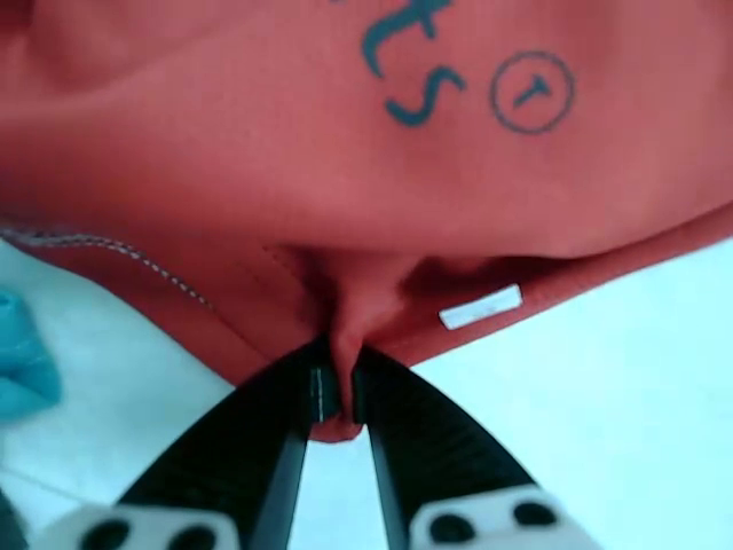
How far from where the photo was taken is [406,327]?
0.427 ft

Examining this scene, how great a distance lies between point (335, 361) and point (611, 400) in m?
0.07

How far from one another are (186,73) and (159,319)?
0.05 metres

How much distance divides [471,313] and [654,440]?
63mm

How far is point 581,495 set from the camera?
0.479 ft

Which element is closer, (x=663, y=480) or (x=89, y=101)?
(x=89, y=101)

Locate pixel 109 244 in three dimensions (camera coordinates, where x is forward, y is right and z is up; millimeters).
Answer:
(115, -54, 5)

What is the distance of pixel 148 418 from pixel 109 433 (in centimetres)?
1.0

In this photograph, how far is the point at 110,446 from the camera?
131 millimetres

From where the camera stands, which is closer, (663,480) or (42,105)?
(42,105)

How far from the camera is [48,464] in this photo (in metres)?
0.13

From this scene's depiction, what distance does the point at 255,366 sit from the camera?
0.13 metres

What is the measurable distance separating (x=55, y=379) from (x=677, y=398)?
0.512 feet

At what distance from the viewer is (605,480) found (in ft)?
0.47

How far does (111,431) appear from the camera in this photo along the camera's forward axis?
130 mm

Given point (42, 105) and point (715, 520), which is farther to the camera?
point (715, 520)

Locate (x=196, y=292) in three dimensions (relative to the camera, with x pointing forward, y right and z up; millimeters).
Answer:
(121, -37, -6)

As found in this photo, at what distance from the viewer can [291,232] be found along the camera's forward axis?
0.11 meters

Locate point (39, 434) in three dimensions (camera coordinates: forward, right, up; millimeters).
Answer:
(129, -78, -41)

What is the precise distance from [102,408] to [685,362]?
0.483 ft

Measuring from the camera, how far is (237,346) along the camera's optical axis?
12.5 centimetres
